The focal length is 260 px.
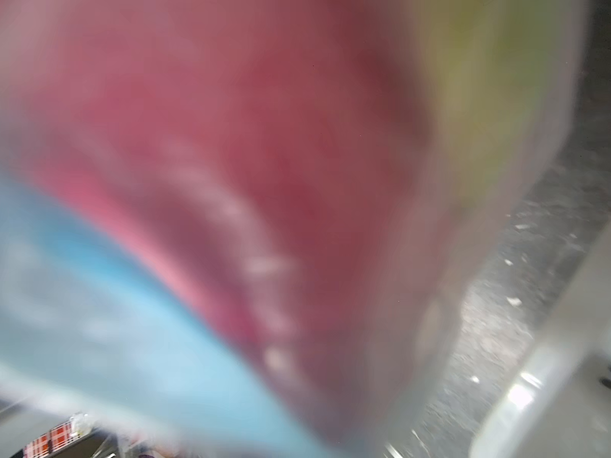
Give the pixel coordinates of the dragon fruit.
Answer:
(297, 158)

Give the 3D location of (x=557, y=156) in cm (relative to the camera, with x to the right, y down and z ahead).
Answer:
(16.2, -4.3, 15.9)

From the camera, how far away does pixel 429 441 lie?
0.800 ft

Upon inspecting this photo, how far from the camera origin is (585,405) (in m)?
0.161

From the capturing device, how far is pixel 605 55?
14.2cm

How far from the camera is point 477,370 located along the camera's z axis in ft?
0.681

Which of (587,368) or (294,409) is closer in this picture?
(294,409)

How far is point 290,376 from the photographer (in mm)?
163

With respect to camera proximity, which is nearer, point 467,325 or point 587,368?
point 587,368

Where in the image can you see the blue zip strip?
(79, 302)

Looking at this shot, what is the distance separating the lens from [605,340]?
15.3cm

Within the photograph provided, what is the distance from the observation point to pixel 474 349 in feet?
0.681

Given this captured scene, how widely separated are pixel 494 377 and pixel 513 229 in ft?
0.366

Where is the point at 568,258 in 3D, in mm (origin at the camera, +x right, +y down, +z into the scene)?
(173, 18, 163)

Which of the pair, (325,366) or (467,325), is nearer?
(325,366)

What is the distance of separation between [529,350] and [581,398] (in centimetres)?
3.3

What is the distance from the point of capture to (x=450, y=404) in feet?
0.741

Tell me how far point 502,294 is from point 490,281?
1.1cm

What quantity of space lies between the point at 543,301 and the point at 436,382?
0.367 feet
